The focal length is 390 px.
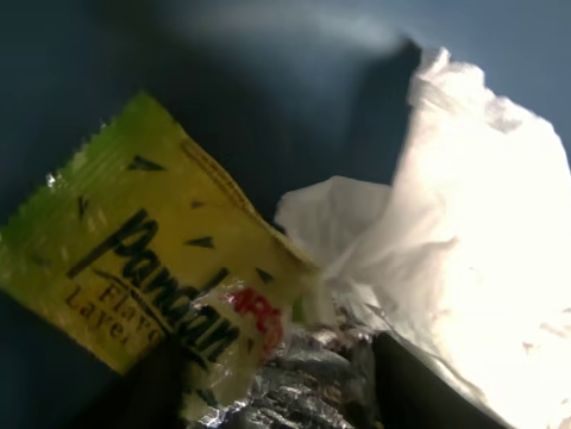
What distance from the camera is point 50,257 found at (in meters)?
0.085

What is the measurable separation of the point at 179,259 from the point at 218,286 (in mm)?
11

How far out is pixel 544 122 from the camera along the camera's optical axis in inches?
3.90

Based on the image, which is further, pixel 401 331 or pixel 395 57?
pixel 395 57

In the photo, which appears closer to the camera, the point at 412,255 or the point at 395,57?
the point at 412,255

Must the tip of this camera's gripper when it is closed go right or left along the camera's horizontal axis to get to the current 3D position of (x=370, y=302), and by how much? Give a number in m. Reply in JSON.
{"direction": "right", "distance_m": 0.022}

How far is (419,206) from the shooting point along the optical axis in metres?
0.092

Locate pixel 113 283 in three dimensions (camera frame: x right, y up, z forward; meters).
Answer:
(-0.039, -0.015, 0.086)

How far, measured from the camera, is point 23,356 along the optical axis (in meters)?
0.087

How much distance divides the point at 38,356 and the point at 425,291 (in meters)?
0.090

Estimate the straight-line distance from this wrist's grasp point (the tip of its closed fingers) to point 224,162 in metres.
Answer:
0.049

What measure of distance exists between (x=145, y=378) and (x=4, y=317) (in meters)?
0.043

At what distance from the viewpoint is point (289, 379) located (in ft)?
0.283

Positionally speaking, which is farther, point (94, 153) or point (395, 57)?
point (395, 57)

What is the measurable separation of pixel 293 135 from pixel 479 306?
0.065 metres

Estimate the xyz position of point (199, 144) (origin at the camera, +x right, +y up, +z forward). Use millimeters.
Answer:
(-22, 18, 99)

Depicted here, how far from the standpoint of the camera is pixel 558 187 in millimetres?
101

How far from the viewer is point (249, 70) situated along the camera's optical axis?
10.5 cm

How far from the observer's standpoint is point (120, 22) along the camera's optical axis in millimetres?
91

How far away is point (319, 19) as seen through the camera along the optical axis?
108mm

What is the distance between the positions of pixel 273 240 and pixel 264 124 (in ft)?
0.115

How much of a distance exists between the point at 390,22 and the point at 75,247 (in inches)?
4.00

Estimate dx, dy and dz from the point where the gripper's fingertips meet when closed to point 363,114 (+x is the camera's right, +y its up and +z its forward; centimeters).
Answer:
(2.5, 6.2, 1.5)

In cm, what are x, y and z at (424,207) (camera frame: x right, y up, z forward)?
(3.3, 0.2, 9.2)
